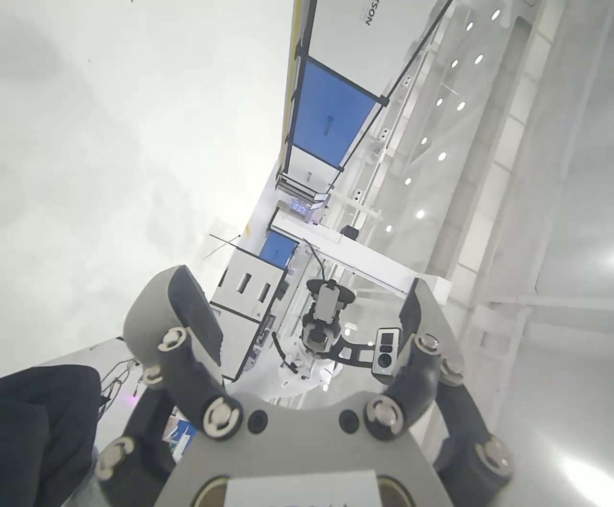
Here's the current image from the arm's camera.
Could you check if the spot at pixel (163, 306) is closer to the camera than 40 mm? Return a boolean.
False
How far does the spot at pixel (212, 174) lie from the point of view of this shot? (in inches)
13.9 in
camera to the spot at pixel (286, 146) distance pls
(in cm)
346.1 cm
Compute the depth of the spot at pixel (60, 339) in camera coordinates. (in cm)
19.3 cm
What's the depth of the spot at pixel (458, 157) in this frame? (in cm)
413.1 cm
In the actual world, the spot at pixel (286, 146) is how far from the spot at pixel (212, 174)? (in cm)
359.9 cm
